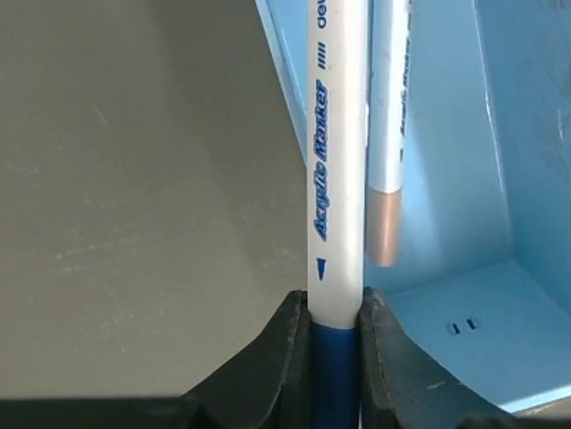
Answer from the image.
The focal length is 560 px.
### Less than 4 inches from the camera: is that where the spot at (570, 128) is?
no

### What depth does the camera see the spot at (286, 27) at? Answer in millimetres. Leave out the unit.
187

